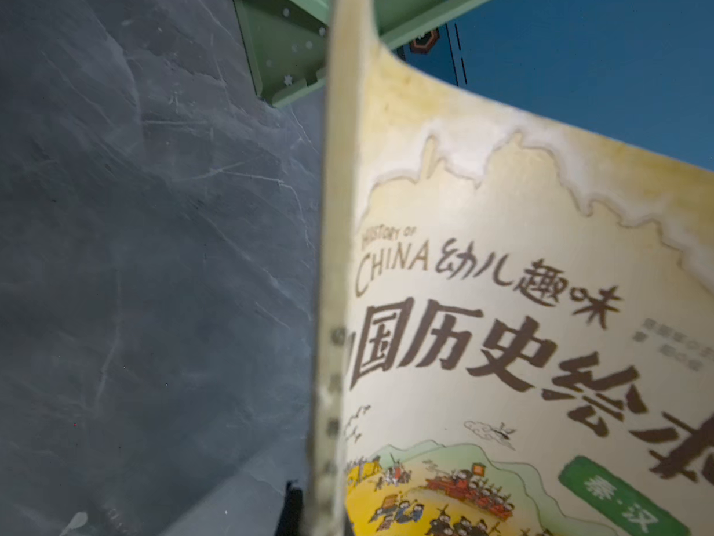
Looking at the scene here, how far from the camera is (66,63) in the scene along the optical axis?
8.50 inches

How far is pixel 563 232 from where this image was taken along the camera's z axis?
12.2 cm

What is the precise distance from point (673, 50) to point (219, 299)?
56.0 centimetres

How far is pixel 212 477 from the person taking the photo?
0.843 ft

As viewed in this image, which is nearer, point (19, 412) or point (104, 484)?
point (19, 412)

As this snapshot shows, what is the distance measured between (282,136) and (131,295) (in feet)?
0.783

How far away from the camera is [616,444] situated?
0.450 feet

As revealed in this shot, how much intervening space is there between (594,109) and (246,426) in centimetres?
53.5

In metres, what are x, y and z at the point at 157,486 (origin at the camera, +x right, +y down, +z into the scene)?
(-0.123, 0.125, 0.220)

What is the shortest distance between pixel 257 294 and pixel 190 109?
0.147 meters

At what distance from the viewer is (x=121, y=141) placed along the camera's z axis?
0.786 feet

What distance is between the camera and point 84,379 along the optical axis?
7.65 inches

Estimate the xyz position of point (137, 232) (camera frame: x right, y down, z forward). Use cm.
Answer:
(-14.2, -2.1, 23.8)

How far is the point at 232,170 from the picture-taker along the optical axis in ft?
1.079

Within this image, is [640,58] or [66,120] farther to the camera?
[640,58]

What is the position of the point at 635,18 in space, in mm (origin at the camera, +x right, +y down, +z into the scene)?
(317, -268, 503)

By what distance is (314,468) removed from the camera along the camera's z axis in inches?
2.44

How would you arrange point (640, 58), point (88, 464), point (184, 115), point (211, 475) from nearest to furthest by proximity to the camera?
1. point (88, 464)
2. point (211, 475)
3. point (184, 115)
4. point (640, 58)

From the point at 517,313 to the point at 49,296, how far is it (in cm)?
21.8

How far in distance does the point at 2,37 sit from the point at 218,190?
0.493 ft

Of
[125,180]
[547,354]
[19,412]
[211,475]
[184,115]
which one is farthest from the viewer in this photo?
[184,115]

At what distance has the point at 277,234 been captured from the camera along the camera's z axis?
37.3cm

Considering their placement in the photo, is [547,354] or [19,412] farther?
[19,412]
